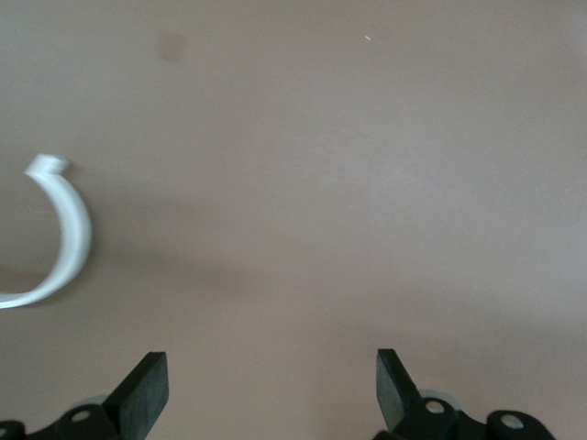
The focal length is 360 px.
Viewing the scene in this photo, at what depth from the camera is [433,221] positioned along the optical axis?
0.44 metres

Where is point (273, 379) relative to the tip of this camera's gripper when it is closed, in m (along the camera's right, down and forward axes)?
(-0.018, 0.133, 0.279)

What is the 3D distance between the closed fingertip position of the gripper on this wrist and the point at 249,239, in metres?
0.26

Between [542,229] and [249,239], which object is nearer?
[249,239]

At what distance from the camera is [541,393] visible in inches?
19.66

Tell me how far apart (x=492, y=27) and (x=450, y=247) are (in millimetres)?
267

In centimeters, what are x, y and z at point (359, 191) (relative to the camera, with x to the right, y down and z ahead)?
(7.6, -3.9, 42.5)

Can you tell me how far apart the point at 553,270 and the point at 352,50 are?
1.284 feet

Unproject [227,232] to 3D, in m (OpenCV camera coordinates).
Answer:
(-0.080, 0.010, 0.410)

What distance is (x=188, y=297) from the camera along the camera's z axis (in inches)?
16.32

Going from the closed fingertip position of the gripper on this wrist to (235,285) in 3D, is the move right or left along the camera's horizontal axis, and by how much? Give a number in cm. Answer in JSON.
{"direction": "left", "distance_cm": 6.2}

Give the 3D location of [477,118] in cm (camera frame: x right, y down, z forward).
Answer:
(22.1, -12.9, 43.2)

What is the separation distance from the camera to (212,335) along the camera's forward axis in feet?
1.39

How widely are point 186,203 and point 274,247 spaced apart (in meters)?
0.11

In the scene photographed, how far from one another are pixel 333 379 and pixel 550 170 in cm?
38.8

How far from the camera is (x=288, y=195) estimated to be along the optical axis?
0.41 m

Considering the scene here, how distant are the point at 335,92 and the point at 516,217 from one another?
0.936 ft

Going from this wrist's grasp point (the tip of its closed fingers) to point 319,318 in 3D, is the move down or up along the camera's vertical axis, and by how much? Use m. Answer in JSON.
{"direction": "down", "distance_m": 0.055}

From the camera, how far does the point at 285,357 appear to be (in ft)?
1.45

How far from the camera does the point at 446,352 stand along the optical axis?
47.1cm

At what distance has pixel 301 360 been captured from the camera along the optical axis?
0.45m

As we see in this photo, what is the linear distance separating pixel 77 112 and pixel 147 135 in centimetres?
7.3

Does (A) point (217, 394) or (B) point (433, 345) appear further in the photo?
(B) point (433, 345)

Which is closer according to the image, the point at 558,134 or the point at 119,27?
the point at 119,27

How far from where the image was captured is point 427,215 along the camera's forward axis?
17.34 inches
